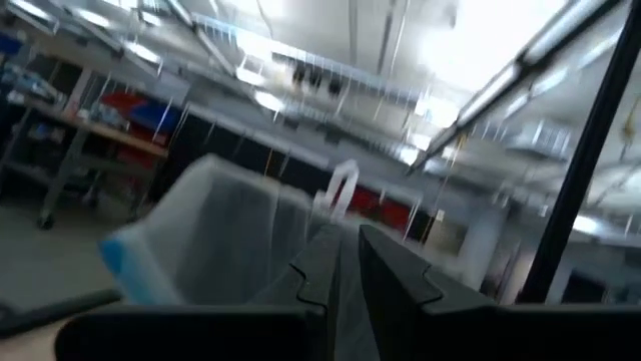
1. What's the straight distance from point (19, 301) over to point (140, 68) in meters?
About 4.02 m
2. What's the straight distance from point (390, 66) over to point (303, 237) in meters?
About 3.72 m
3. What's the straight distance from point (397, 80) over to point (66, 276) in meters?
About 3.56 m
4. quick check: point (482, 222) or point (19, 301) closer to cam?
Point (19, 301)
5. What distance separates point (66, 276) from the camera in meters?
About 2.12 m
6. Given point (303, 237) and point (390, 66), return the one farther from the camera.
Point (390, 66)
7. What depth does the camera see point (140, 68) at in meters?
About 4.80 m
